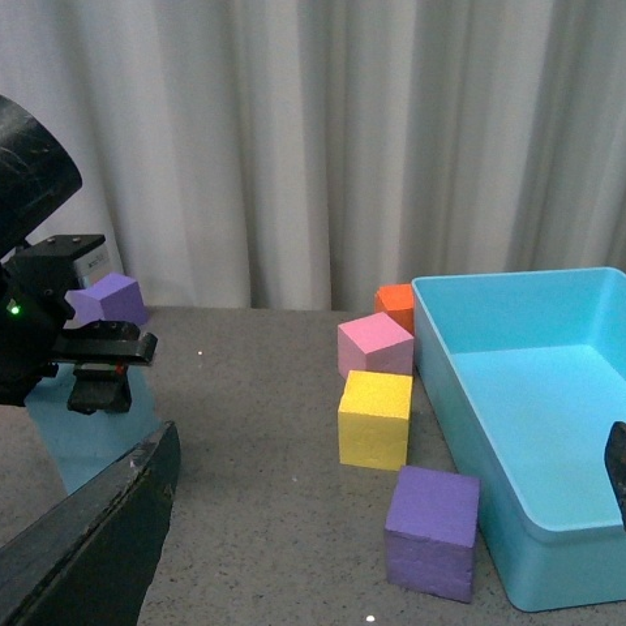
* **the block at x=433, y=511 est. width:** 0.058 m
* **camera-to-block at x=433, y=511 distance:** 0.346 m
